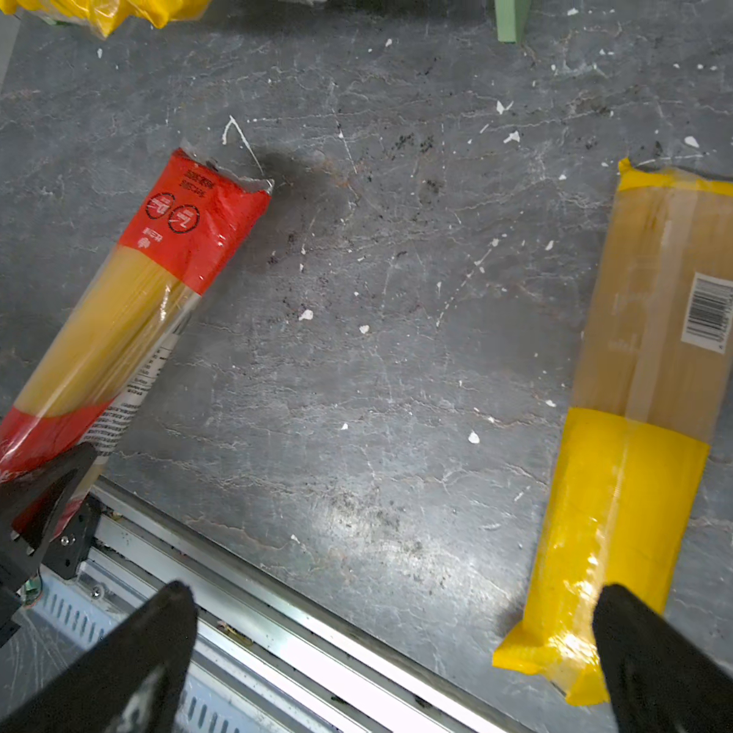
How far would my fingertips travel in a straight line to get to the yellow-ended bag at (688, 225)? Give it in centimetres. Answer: The distance separating the yellow-ended bag at (688, 225) from the fingertips is 24.6 cm.
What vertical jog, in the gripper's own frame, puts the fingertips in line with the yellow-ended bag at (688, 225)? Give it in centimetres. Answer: The up/down move of the end effector in its own frame that lines it up with the yellow-ended bag at (688, 225) is 5.2 cm up.
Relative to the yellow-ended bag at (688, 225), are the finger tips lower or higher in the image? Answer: In the image, the finger tips appear lower than the yellow-ended bag at (688, 225).
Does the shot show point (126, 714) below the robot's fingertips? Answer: Yes.
